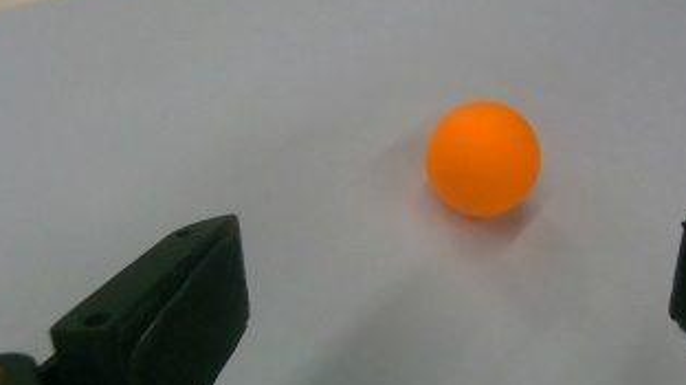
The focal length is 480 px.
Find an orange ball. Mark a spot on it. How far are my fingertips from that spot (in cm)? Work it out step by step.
Where the fingertips would meet: at (452, 236), depth ≈ 11.4 cm
Orange ball: at (482, 159), depth ≈ 15.2 cm
Ahead = object depth − fingertip depth = 15.2 − 11.4 = 3.8 cm
Right of the fingertips ≈ 1.3 cm
Down from the fingertips ≈ -2.2 cm
Distance = √(ahead² + right² + down²) = √(3.8² + 1.3² + (-2.2)²) = 4.6 cm
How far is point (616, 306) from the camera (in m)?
0.162
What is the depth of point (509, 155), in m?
0.152
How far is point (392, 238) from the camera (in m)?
0.168
